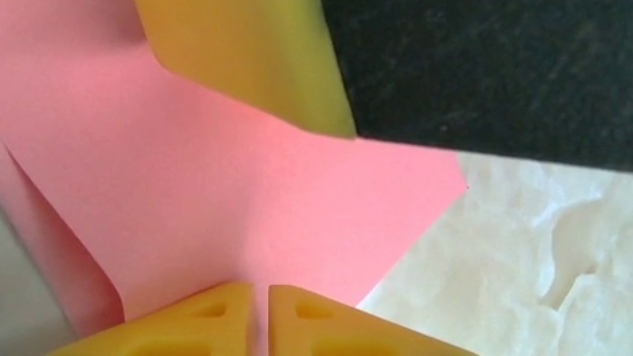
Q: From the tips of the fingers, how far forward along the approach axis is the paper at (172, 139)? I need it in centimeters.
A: 0.9 centimeters
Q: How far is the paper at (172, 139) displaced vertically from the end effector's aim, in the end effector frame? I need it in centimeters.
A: up 2.9 centimeters
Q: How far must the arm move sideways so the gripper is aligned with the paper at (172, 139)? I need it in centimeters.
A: left 1.5 centimeters
